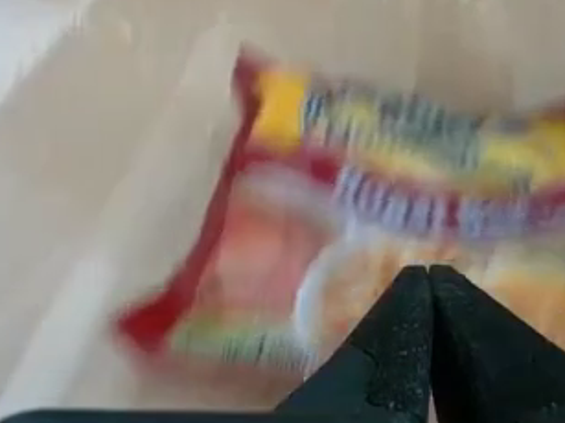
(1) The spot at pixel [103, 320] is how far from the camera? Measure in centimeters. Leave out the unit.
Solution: 17.2
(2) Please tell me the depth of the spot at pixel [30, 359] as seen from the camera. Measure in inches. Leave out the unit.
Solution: 6.4
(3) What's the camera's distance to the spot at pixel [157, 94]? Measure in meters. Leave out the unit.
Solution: 0.230
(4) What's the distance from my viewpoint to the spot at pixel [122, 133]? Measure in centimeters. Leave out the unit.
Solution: 21.5
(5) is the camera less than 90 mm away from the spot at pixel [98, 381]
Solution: No
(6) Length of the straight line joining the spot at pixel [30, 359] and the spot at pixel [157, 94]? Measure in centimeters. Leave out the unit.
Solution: 10.7
